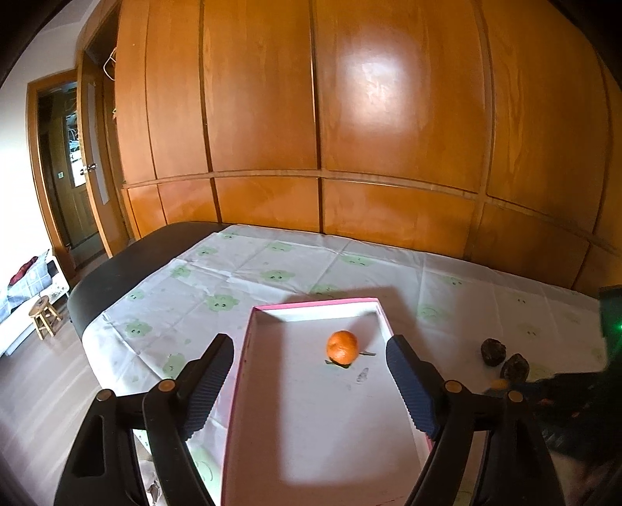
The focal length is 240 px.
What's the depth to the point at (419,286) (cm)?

About 40.6 cm.

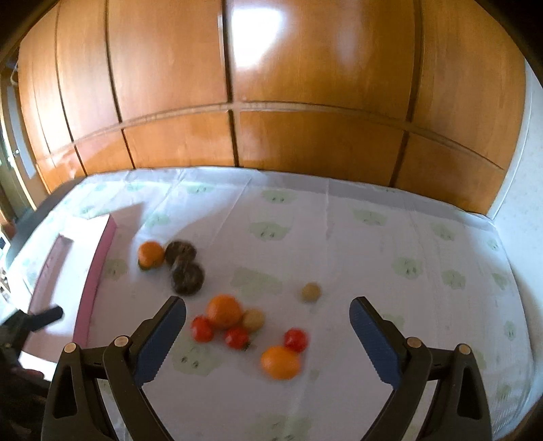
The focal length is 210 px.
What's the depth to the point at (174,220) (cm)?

About 35.4 cm.

